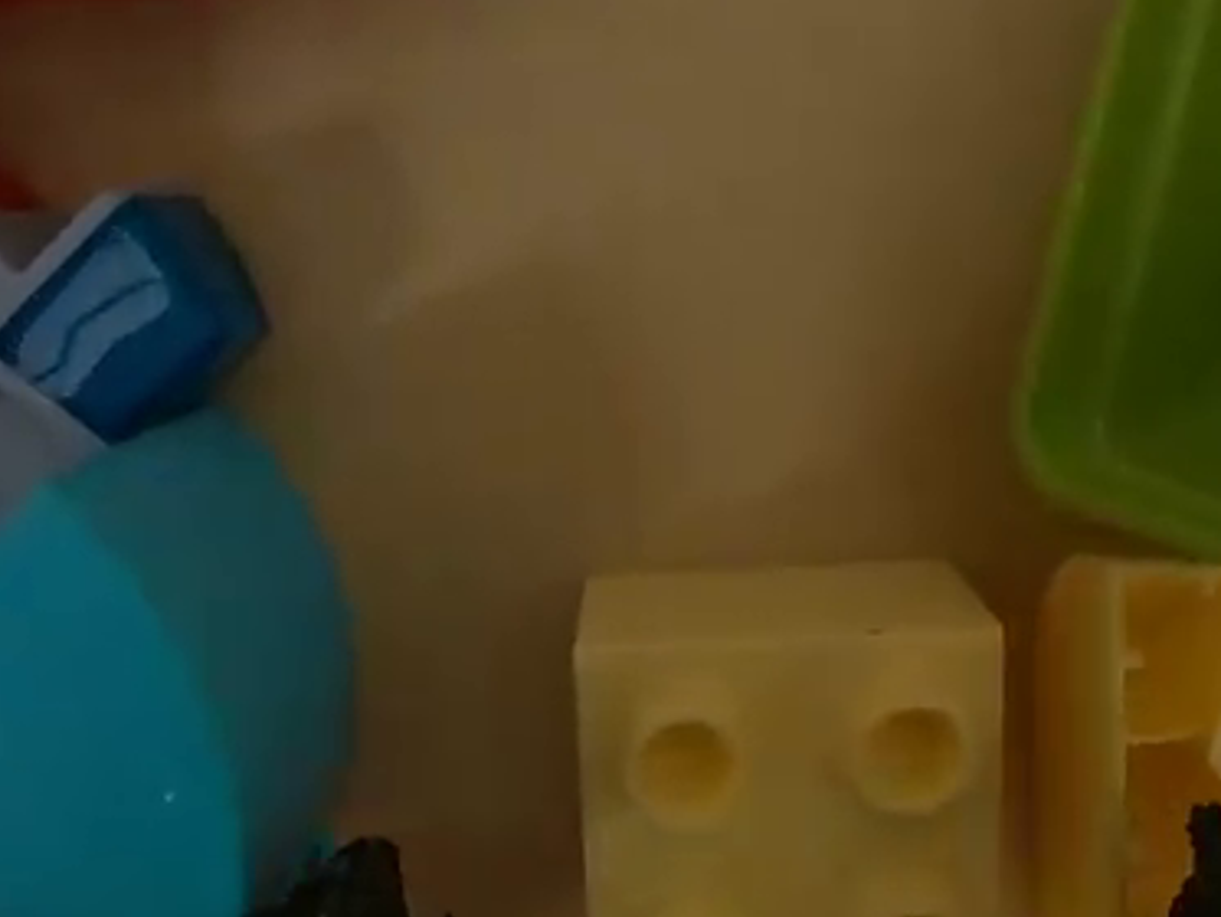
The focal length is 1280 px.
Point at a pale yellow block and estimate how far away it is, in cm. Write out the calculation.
Pixel: (787, 725)
Edges: (589, 842), (997, 823)
Size in the image = sqrt((997 - 589)^2 + (842 - 823)^2) = 408 px
Real size ≈ 3.2 cm
Distance = focal length * real size / size in the image = 1280 * 3.2 / 408 = 10.0 cm
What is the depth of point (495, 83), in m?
0.104
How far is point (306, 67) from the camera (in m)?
0.103
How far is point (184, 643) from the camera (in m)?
0.083
